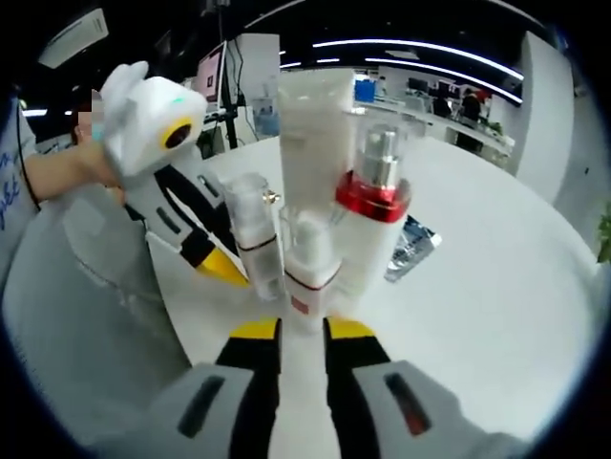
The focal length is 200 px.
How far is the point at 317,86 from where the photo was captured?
88 mm

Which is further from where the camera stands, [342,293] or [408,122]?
[342,293]

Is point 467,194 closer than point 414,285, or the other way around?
point 414,285

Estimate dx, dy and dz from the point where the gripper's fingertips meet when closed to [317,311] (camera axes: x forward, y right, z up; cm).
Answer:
(-0.4, -0.2, 0.1)

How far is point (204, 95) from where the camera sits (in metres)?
0.55

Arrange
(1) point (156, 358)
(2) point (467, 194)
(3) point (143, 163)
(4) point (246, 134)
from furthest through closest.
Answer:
(4) point (246, 134), (2) point (467, 194), (1) point (156, 358), (3) point (143, 163)

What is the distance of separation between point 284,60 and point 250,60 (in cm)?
151.2

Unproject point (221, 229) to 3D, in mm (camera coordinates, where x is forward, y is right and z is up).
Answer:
(167, -73, -2)

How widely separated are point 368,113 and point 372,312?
0.17 metres

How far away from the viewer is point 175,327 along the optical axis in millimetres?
154

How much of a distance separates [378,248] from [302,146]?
0.237ft

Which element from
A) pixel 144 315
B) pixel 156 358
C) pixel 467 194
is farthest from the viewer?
pixel 467 194

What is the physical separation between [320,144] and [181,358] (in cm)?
21.9

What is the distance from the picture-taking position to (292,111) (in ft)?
0.35

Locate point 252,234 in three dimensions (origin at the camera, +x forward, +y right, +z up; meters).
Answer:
(0.120, -0.031, -0.004)

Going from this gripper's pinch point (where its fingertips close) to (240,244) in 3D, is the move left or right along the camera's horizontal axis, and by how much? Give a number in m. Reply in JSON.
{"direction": "left", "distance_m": 0.053}

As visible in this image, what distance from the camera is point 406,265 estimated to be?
21.0cm

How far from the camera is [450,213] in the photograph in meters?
0.29

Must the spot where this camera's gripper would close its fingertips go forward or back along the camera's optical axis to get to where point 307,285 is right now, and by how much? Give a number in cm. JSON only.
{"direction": "back", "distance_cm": 2.1}

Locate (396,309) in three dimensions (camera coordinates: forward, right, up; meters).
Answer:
(0.170, 0.092, -0.080)

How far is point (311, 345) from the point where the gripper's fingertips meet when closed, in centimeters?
5.0

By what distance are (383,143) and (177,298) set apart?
236 millimetres

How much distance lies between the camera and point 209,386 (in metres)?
0.04

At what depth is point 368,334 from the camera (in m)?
0.08

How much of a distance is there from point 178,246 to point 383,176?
0.14 m

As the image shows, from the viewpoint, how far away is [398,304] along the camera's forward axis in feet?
0.57

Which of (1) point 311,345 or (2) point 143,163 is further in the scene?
(1) point 311,345
